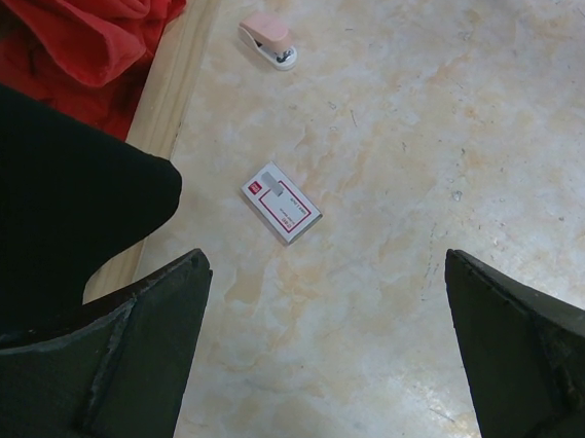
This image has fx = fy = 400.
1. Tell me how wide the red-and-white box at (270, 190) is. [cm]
3.9 cm.
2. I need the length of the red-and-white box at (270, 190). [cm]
6.8 cm.
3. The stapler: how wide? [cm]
6.2 cm.
